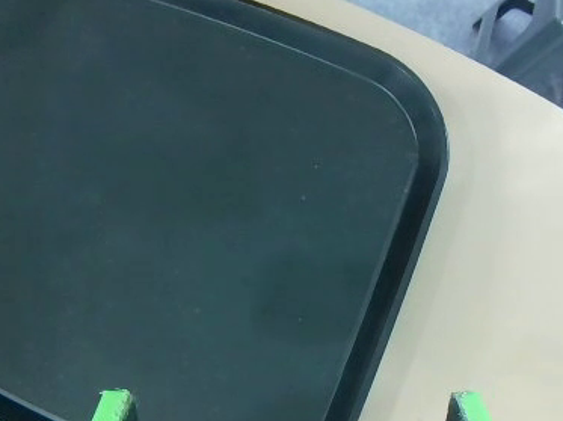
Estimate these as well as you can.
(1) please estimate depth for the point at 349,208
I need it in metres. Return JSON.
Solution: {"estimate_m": 0.293}
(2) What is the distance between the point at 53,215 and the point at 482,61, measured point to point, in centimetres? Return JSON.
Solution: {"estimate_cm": 113.2}
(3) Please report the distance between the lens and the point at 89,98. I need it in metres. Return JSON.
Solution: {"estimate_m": 0.294}
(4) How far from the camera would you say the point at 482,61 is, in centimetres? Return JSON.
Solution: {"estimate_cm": 118.1}
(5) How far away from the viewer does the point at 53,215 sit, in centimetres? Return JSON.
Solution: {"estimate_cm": 28.0}
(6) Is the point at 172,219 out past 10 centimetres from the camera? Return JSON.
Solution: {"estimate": true}
